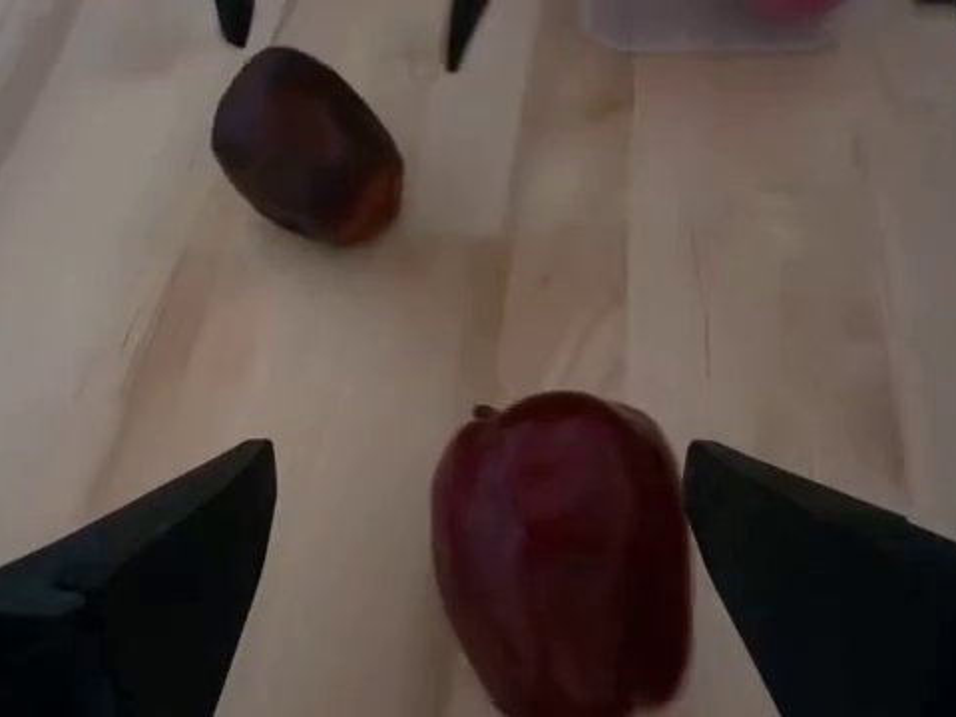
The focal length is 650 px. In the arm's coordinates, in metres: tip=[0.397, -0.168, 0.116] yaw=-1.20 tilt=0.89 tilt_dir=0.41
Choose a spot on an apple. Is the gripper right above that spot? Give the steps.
Apple: at (556, 548)
Spot straight below the gripper: (483, 566)
Error right in the picture ≈ 0.018 m
Error up in the picture ≈ 0.004 m
Picture right, in the arm's axes = (cos(yaw), sin(yaw)) = (cos(-1.20), sin(-1.20)) = (0.362, -0.932)
Picture up, in the arm's axes = (-sin(yaw), cos(yaw)) = (0.932, 0.362)
Move = error right × picture right + error up × picture up = 0.018 × (0.362, -0.932) + 0.004 × (0.932, 0.362) = (0.010, -0.015) m
Goal = tip + move = (0.397, -0.168) + (0.010, -0.015) = (0.407, -0.183) m
Distance to move = √(0.010² + (-0.015)²) = 0.018 m
Lined up (within 0.02 m)? 0.018 < 0.02, so yes
